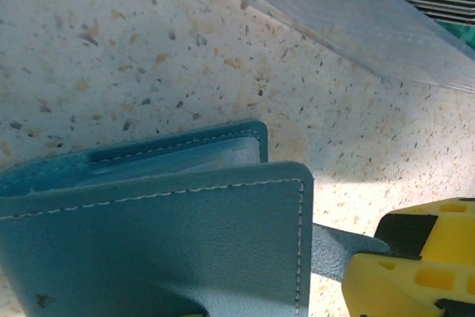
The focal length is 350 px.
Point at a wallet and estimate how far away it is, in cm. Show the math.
Position in the image: (120, 240)
Edges: (3, 270), (309, 270)
Apparent size = 309 - 3 = 306 px
Real size ~ 7.0 cm
Depth = focal length * real size / apparent size = 350 * 7.0 / 306 = 8.0 cm
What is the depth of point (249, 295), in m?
0.092
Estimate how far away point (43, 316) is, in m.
0.080
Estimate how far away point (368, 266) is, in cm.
10.5
